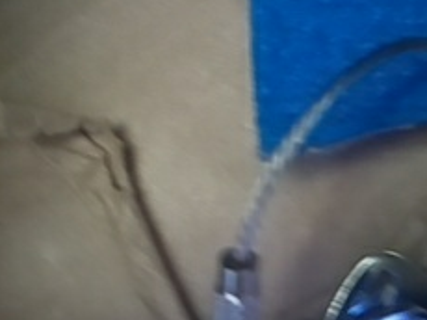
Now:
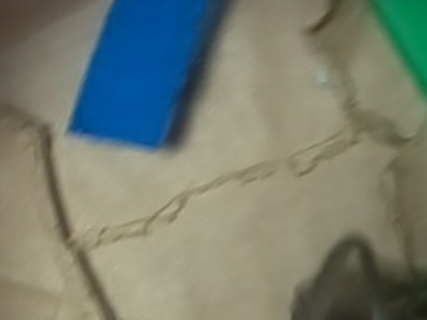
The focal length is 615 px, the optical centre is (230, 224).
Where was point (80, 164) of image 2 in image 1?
[206, 189]
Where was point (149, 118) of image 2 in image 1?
[368, 31]
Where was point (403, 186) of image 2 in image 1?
out of view
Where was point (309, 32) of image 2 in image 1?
out of view
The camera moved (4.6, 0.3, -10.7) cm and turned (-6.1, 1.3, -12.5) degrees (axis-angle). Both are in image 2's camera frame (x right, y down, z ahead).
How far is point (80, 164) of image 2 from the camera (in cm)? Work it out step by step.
Match in image 1: (206, 189)
Lens distortion: small
With the camera's turn undone = (206, 189) rotated by (6.1, -1.3, 12.5) degrees = (207, 117)
Parallax in x = 207 - 80 = 127 px
Pixels from centre = 207 - 230 = -23 px
Depth = (focal length * move right - pixels from centre * move ahead) / parallax = (615 * 4.6 - (-23) * (-10.7)) / 127 = (2829 - 246.1) / 127 = 2582.9 / 127 = 20.3 cm
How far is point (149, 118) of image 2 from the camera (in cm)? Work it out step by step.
Match in image 1: (368, 31)
Lens distortion: small
With the camera's turn undone = (368, 31) rotated by (6.1, -1.3, 12.5) degrees = (405, -7)
Parallax in x = 405 - 149 = 256 px
Pixels from centre = 405 - 230 = 175 px
Depth = (focal length * move right - pixels from centre * move ahead) / parallax = (615 * 4.6 - 175 * (-10.7)) / 256 = (2829 - (-1872.5)) / 256 = 4701.5 / 256 = 18.4 cm
